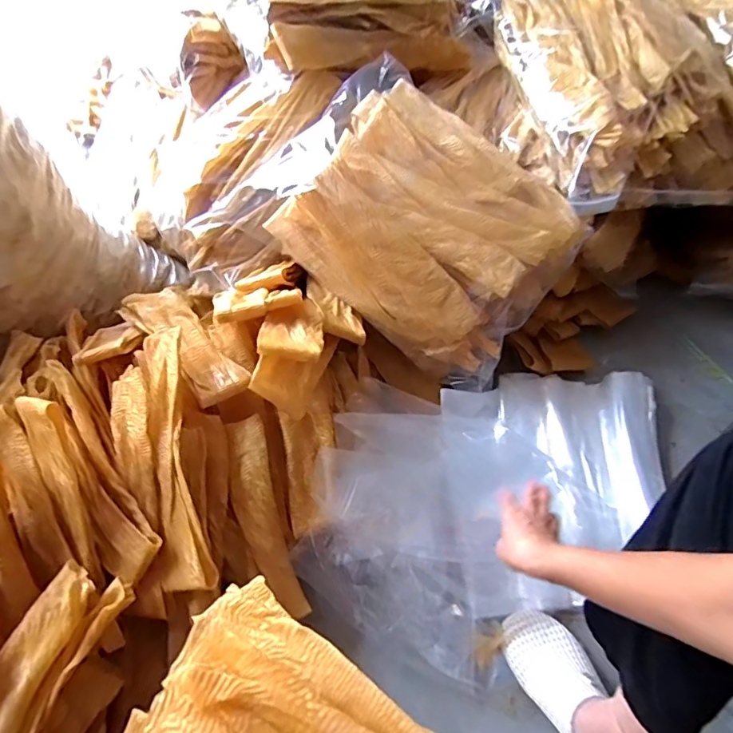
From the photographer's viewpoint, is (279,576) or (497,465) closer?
(279,576)

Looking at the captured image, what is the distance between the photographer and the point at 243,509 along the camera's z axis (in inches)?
25.17

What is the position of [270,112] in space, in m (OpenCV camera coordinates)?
(-0.163, -0.431, 0.849)

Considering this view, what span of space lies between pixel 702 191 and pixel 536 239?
0.990ft

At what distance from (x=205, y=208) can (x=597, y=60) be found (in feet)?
2.205

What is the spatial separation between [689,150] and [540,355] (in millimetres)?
376

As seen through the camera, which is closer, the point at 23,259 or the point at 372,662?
the point at 372,662

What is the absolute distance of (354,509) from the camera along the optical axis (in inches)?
26.60

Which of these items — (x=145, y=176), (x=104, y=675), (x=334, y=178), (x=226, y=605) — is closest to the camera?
(x=226, y=605)

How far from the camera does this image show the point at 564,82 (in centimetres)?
77.9

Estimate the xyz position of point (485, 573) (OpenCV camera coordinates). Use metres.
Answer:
(0.163, 0.283, 0.685)

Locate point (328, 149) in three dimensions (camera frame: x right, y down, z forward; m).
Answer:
(-0.056, -0.318, 0.735)

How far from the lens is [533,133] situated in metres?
0.844

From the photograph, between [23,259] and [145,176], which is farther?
[145,176]

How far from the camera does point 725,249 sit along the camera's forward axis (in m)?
0.856

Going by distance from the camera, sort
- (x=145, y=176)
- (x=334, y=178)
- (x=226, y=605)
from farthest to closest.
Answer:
1. (x=145, y=176)
2. (x=334, y=178)
3. (x=226, y=605)

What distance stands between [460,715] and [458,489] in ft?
0.928

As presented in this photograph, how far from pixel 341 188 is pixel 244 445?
0.382 meters

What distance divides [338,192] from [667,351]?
2.065 feet

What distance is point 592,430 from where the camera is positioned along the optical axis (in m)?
0.797

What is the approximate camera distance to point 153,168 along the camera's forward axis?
3.269ft

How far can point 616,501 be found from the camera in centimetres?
74.0

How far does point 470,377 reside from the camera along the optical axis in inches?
30.34
